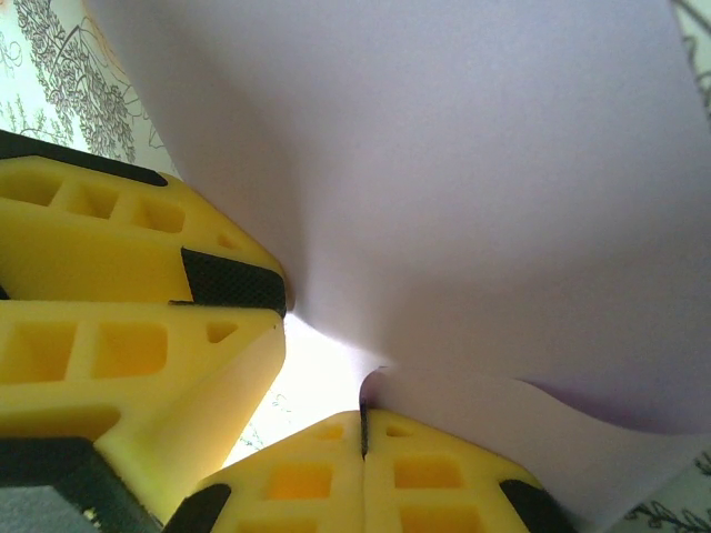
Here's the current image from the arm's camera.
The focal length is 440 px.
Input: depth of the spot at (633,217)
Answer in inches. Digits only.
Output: 1.8
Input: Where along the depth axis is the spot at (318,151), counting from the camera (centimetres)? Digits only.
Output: 7.5
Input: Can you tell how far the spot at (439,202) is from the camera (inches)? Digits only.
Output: 2.4
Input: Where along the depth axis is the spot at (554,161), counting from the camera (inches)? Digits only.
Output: 1.9
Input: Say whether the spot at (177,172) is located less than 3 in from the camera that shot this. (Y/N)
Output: N
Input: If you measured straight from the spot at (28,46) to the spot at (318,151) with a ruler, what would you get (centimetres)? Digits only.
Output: 16.0
